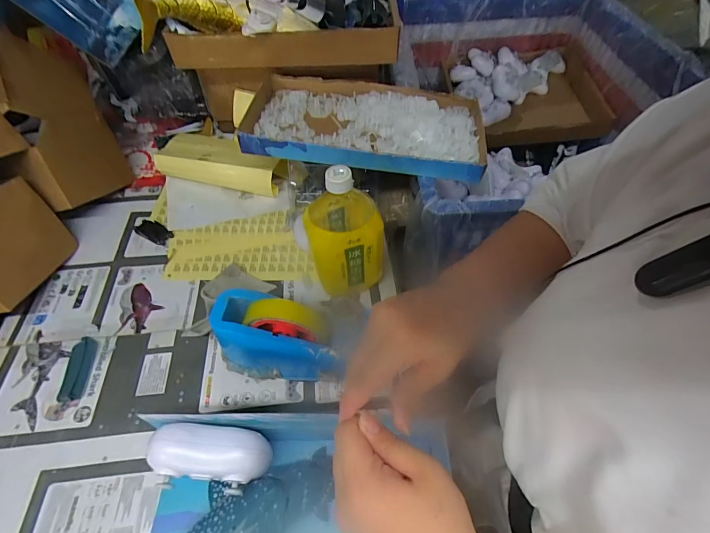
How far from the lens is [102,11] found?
626mm

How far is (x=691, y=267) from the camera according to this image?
0.158 m

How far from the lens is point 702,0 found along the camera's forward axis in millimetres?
573

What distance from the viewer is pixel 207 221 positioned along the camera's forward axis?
632mm

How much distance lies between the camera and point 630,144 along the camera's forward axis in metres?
0.236

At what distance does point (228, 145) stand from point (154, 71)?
8.20 inches

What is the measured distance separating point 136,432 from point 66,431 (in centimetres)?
8.9

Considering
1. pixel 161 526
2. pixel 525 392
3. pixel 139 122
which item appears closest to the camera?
pixel 525 392

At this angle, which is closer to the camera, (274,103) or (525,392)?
(525,392)

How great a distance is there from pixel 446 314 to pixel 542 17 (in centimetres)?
118.3

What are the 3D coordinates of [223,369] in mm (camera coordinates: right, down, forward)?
(-171, 134, 470)

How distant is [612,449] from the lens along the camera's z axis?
6.21 inches

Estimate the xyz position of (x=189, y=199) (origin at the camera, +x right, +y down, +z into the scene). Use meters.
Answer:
(-0.302, -0.122, 0.655)

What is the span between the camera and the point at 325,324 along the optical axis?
1.331 feet

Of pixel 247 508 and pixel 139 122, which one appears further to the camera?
pixel 139 122

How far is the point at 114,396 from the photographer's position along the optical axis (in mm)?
459

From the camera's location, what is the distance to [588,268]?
8.31 inches

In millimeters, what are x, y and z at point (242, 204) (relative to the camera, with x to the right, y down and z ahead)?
(-210, -115, 667)

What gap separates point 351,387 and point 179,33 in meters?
0.636

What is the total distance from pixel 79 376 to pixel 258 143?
39.8 centimetres

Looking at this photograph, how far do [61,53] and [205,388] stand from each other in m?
0.984

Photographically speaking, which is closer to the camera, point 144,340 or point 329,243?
point 329,243

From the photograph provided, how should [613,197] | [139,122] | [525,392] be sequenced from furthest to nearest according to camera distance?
[139,122]
[613,197]
[525,392]
